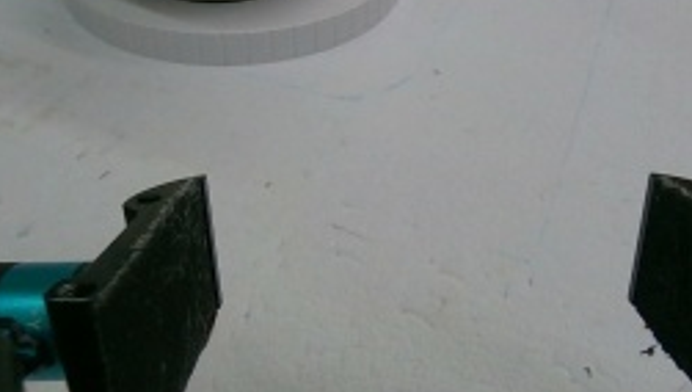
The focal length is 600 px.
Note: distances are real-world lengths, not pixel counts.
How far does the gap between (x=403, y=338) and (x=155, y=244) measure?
0.10 metres

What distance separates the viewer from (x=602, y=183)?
0.22 m

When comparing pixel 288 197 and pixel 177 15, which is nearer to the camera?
pixel 288 197

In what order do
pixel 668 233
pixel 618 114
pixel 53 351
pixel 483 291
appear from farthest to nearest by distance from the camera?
pixel 618 114 → pixel 483 291 → pixel 668 233 → pixel 53 351

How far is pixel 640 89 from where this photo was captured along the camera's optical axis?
0.26 m

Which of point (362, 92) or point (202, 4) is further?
point (202, 4)

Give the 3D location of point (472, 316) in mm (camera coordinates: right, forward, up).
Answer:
(38, 174, -36)

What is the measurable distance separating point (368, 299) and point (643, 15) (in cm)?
23.0

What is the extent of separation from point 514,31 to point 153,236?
243 millimetres

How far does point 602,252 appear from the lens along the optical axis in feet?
0.63

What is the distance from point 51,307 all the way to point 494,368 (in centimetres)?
12.2

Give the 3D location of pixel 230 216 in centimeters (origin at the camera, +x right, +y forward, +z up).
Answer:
(-3.8, 20.1, -0.7)

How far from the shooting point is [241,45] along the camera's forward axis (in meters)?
0.26

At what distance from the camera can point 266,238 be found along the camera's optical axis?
0.19 meters

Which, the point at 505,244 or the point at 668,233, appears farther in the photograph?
the point at 505,244

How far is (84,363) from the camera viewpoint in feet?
0.24

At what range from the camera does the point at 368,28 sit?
287 millimetres

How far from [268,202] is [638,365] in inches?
4.95

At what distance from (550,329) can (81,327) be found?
13.6 centimetres

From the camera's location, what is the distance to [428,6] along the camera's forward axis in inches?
12.05

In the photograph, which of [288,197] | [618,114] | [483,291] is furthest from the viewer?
[618,114]

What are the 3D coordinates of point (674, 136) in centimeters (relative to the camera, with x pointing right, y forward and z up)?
(13.2, 23.6, 2.4)

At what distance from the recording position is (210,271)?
11.8cm
